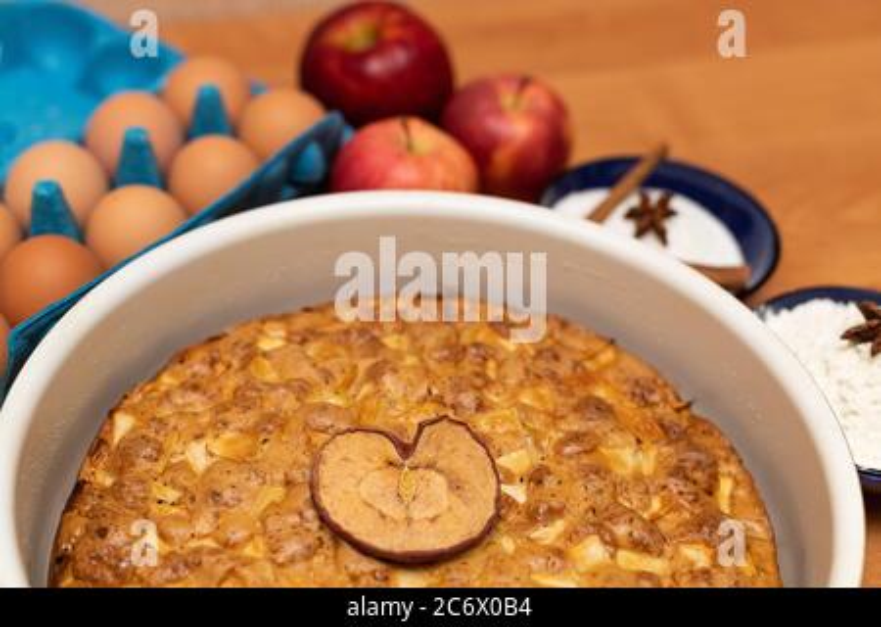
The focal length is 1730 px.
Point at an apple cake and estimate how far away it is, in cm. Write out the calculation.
Position in the image: (408, 465)
Opposite edges: (85, 465), (748, 477)
Apparent size = √((748 - 85)² + (477 - 465)²) = 663 px
Real size ≈ 25.7 cm
Depth = focal length · real size / apparent size = 1730 · 25.7 / 663 = 67.1 cm
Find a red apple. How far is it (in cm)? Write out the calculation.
Position in the image: (404, 159)
Opposite edges: (337, 157), (472, 161)
Apparent size = √((472 - 337)² + (161 - 157)²) = 135 px
Real size ≈ 6.4 cm
Depth = focal length · real size / apparent size = 1730 · 6.4 / 135 = 82.0 cm
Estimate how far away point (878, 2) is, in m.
1.023
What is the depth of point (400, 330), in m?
0.734
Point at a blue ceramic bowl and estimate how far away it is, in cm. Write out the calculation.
Position in the image: (699, 192)
Opposite edges: (580, 165), (778, 238)
Apparent size = √((778 - 580)² + (238 - 165)²) = 211 px
Real size ≈ 10.3 cm
Depth = focal length · real size / apparent size = 1730 · 10.3 / 211 = 84.5 cm
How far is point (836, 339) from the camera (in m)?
0.757
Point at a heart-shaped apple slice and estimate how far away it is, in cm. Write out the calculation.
Position in the image: (408, 490)
Opposite edges: (312, 488), (498, 494)
Apparent size = √((498 - 312)² + (494 - 488)²) = 186 px
Real size ≈ 7.0 cm
Depth = focal length · real size / apparent size = 1730 · 7.0 / 186 = 65.1 cm
